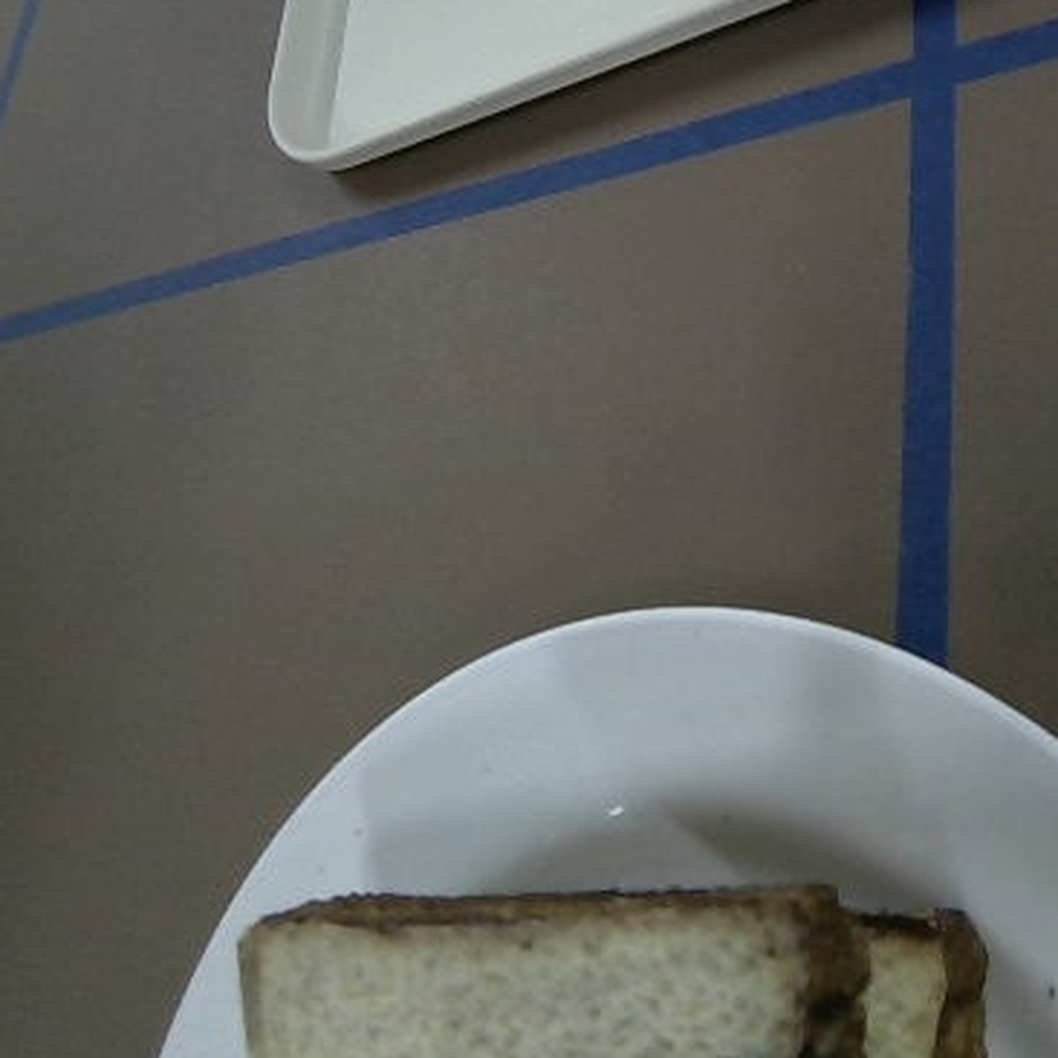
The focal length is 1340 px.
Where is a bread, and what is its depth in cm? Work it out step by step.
Position in the image: (527, 1001)
Edge pixels: (248, 1011), (857, 999)
Size in pixels = sqrt((857 - 248)^2 + (1011 - 999)^2) = 609 px
Actual size ≈ 7.1 cm
Distance = focal length * actual size / size in pixels = 1340 * 7.1 / 609 = 15.6 cm
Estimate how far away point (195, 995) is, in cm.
26.1
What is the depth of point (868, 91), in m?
0.300
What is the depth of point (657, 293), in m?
0.313
